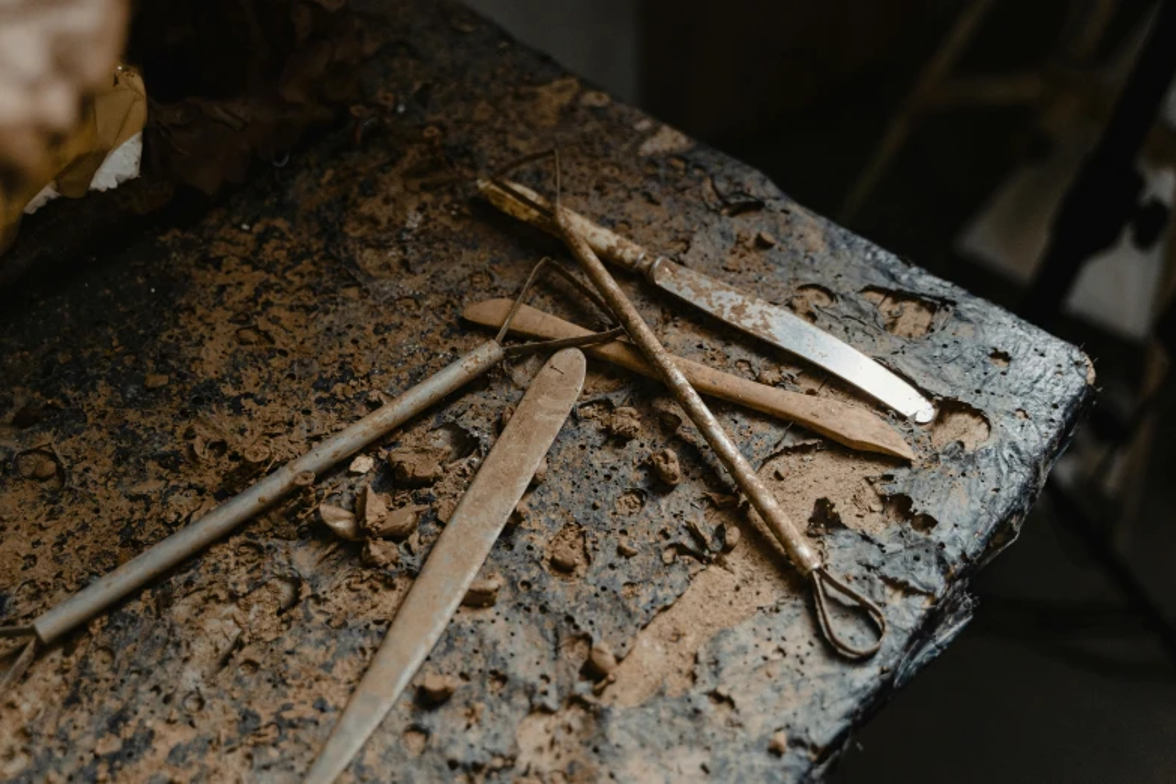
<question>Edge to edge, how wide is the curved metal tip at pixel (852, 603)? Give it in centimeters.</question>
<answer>roughly 1.8 cm</answer>
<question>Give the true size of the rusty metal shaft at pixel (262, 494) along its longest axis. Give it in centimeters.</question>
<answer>around 18.4 cm</answer>
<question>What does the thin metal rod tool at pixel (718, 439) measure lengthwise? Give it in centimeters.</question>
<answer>Around 21.0 cm long.</answer>
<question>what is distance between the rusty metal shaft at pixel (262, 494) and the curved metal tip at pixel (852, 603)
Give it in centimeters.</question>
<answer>20.0 cm</answer>
